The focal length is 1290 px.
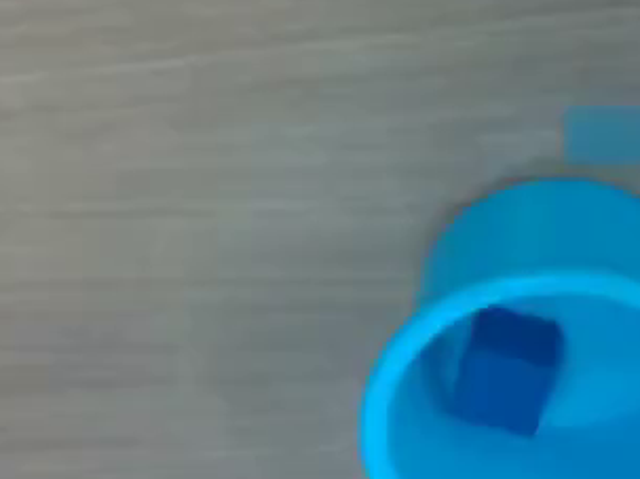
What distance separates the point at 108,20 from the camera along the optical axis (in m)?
0.355

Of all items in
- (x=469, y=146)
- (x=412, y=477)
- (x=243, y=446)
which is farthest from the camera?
(x=243, y=446)

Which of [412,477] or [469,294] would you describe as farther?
[412,477]

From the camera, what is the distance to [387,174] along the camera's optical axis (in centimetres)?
36.3

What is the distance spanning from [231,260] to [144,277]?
0.091 ft

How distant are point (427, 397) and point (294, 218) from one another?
6.5 centimetres

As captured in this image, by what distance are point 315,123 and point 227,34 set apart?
0.110 feet

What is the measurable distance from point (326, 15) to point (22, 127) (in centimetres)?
9.5

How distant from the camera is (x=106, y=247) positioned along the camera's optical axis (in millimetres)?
390

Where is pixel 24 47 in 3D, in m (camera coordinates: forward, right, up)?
(0.363, -0.080, 0.052)

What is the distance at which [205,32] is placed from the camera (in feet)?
1.156

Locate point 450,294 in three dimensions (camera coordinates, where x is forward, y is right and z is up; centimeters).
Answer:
(30.0, 3.1, -1.3)

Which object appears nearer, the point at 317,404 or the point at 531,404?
the point at 531,404

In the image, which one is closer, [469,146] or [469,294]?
[469,294]

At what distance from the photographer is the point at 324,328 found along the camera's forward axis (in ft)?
1.283

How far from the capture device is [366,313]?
38.6 centimetres

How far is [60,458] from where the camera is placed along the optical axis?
43.2 cm

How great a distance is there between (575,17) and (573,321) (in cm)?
8.9

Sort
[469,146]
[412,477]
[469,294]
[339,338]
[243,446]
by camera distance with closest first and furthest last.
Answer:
[469,294], [412,477], [469,146], [339,338], [243,446]

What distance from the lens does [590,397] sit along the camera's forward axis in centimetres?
38.0

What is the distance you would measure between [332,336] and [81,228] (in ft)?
0.265

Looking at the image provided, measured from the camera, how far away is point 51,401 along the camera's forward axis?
421 mm

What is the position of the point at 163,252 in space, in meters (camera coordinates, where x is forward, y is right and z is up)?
(0.387, -0.046, -0.004)
